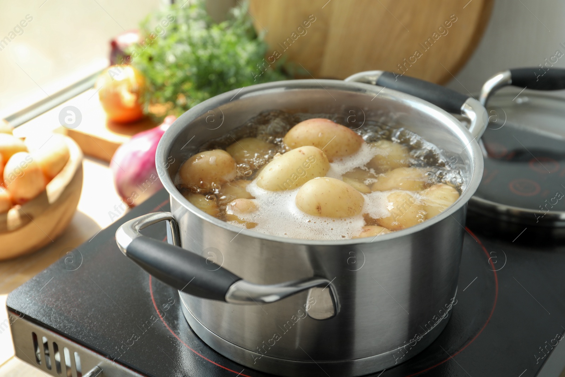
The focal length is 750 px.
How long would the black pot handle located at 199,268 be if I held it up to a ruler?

around 12.5cm

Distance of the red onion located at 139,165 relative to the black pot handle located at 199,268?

About 33.1cm apart.

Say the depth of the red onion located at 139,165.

71.3cm from the camera.

